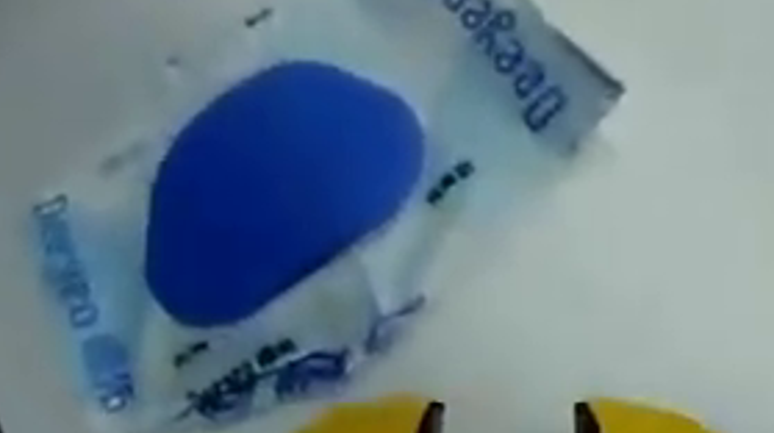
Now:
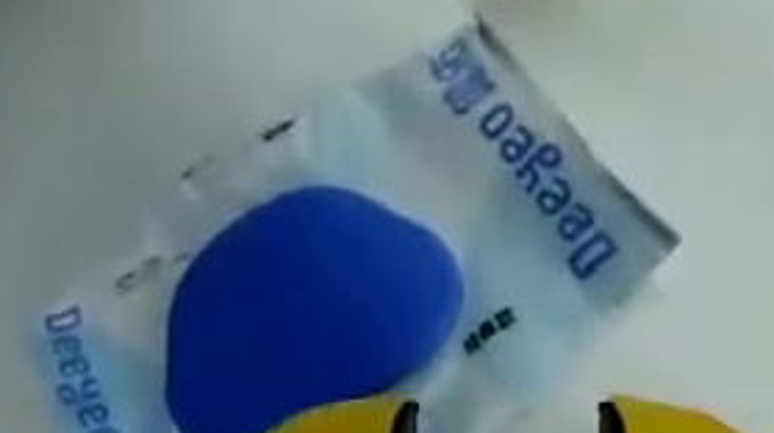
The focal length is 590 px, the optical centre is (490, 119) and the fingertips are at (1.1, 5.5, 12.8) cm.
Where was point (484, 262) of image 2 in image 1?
[445, 120]
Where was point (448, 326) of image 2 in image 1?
[411, 182]
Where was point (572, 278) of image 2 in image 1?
[526, 131]
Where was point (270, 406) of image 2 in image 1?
[243, 268]
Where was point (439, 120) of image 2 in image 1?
out of view
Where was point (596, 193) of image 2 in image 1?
[548, 51]
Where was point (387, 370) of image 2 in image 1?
[354, 226]
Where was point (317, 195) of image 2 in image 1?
[293, 69]
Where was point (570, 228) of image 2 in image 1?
[524, 85]
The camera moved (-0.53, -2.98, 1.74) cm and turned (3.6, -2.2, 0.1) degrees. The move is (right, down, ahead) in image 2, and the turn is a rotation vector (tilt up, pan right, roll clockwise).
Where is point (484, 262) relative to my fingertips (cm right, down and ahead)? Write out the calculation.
In image 1: (445, 120)
Lens distortion: small
With the camera's turn undone = (445, 120) rotated by (-3.6, 2.2, -0.1) degrees = (468, 157)
Parallax in y = 157 - 262 = -105 px
Pixels from centre = 157 - 119 = 38 px
Depth = (focal length * move down - pixels from centre * move ahead) / parallax = (590 * (-2.98) - 38 * 1.74) / (-105) = (-1758.2 - 66.12) / (-105) = -1824.32 / (-105) = 17.4 cm
Right of the camera = (x - centre x) * depth / focal length = (484 - 490) * 17.4 / 590 = -0.2 cm
Down from the camera = (y - centre y) * depth / focal length = (262 - 119) * 17.4 / 590 = 4.2 cm
Offset = (right, down, depth) - fingertips = (-0.2, 4.2, 17.4) - (1.1, 5.5, 12.8) = (-1.3, -1.3, 4.6) cm
If I closed now, would that point be between the fingertips? no
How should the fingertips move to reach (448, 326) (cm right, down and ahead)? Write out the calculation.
In image 1: (411, 182)
Lens distortion: too large to triangulate
Estimated depth: about 16.3 cm
Right of the camera: about -1.2 cm
Down from the camera: about 6.0 cm
Offset = (right, down, depth) - fingertips = (-1.2, 6.0, 16.3) - (1.1, 5.5, 12.8) = (-2.3, 0.5, 3.5) cm
If I closed now, would that point be between the fingertips? no
